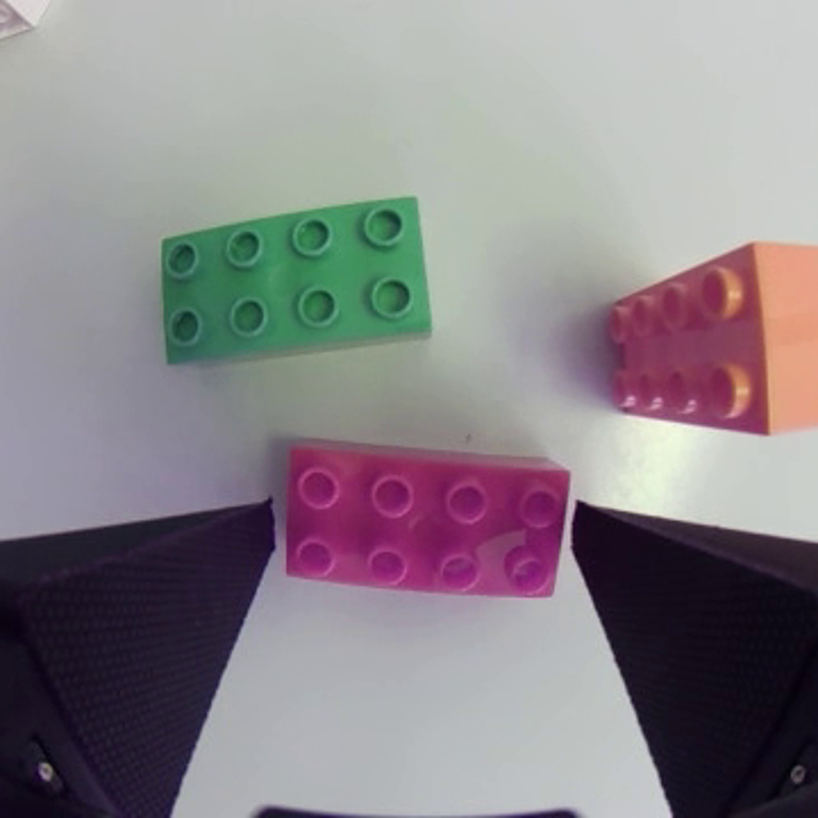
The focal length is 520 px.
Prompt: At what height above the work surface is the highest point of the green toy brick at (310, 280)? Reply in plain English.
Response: Its top is 0.9 inches up.

